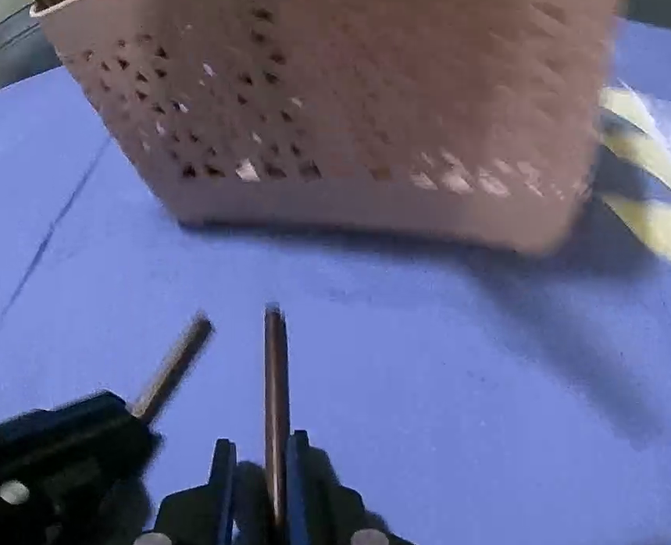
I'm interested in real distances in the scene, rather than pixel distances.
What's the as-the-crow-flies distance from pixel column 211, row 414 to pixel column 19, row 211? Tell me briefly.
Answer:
The distance is about 19cm.
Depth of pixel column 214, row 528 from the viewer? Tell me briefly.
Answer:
7cm, roughly.
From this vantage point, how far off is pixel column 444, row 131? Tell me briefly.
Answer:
12cm.
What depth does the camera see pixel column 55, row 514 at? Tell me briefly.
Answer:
Approximately 9cm.
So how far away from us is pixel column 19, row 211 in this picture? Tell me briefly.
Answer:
It's about 23cm away.
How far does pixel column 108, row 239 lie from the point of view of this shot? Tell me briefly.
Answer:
I'd say 20cm.
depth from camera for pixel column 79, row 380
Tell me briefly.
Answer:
Roughly 15cm from the viewpoint.
